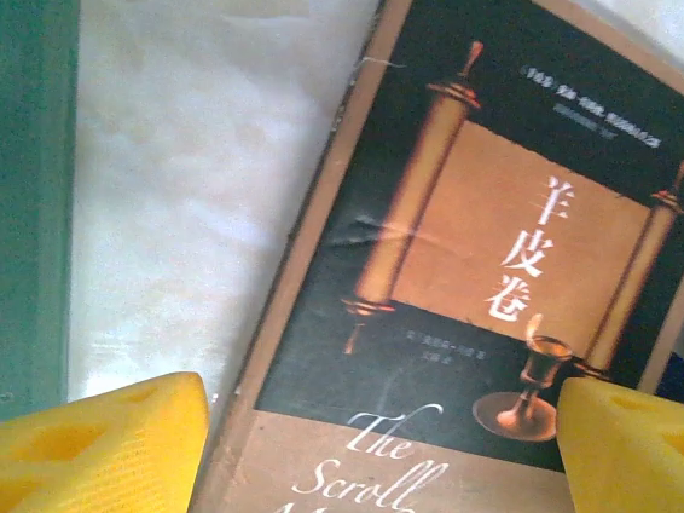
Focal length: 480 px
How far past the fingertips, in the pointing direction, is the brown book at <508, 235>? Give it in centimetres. 6.7cm
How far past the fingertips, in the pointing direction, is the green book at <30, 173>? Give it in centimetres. 3.6cm
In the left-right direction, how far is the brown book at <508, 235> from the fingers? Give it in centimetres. 4.0cm to the right
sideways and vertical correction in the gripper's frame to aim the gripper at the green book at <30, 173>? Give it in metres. 0.083m to the left; 0.034m up
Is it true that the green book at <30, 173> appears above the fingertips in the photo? yes
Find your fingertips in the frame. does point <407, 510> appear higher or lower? lower
